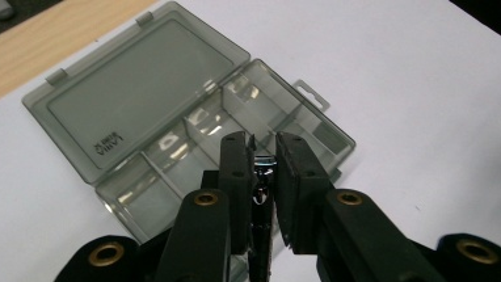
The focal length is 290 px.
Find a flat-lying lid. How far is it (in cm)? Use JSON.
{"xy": [108, 101], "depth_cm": 29.2}
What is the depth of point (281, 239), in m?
0.269
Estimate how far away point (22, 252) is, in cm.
24.6
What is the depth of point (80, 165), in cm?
25.5
